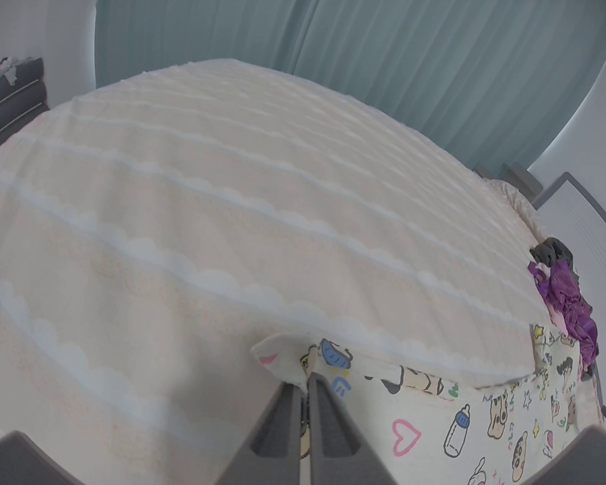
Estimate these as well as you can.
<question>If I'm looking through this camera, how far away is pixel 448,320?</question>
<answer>It's 159 mm away.</answer>
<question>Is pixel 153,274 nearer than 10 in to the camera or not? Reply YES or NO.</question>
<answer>YES</answer>
